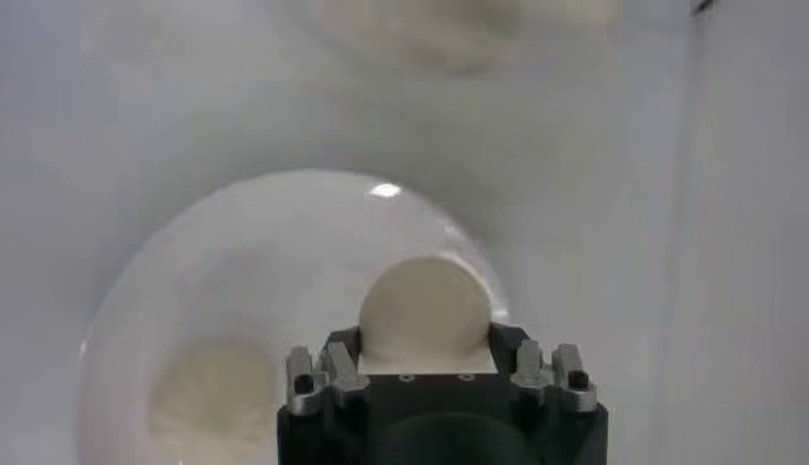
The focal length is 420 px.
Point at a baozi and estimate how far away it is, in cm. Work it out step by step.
Pixel: (424, 311)
Edges: (360, 316), (490, 313)
Size in pixels = √((490 - 360)² + (316 - 313)²) = 130 px
Real size ≈ 7.0 cm
Depth = focal length · real size / size in pixels = 420 · 7.0 / 130 = 22.6 cm
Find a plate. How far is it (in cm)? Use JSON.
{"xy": [229, 279], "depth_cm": 29.5}
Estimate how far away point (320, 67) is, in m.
0.32
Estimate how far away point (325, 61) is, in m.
0.32
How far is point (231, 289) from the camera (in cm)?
29.6
